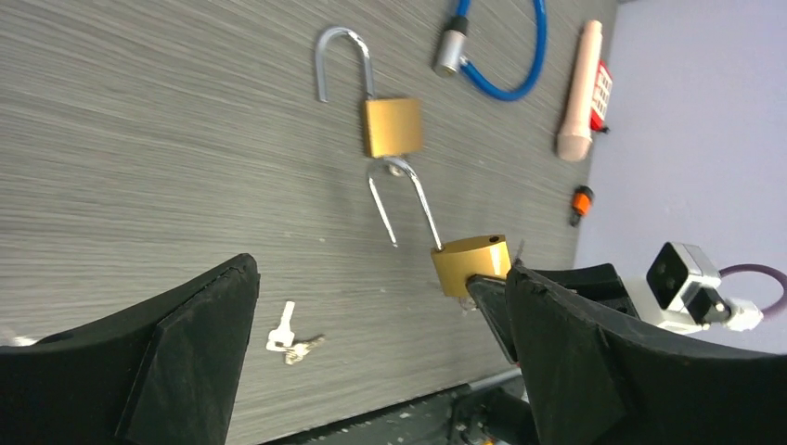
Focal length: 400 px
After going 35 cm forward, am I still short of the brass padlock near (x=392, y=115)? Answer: Nope
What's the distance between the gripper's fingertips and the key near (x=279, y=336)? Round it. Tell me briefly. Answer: The gap between the jaw tips and the key near (x=279, y=336) is about 8 in.
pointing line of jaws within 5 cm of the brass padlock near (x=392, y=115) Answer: Nope
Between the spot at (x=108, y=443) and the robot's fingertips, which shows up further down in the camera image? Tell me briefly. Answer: The spot at (x=108, y=443) is further down in the camera image.
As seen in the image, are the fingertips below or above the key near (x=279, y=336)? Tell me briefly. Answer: The fingertips appear above the key near (x=279, y=336) in the image.
